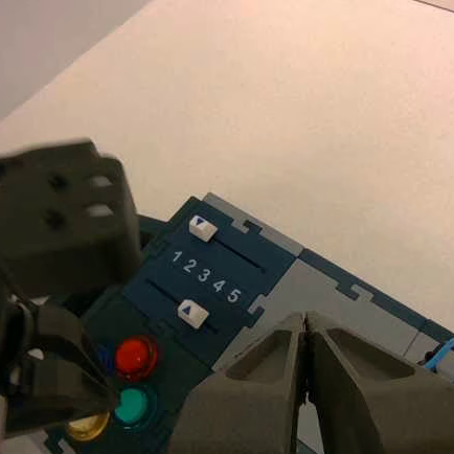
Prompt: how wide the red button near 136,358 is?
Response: 3.0 centimetres.

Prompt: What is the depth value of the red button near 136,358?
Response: 30.3 centimetres.

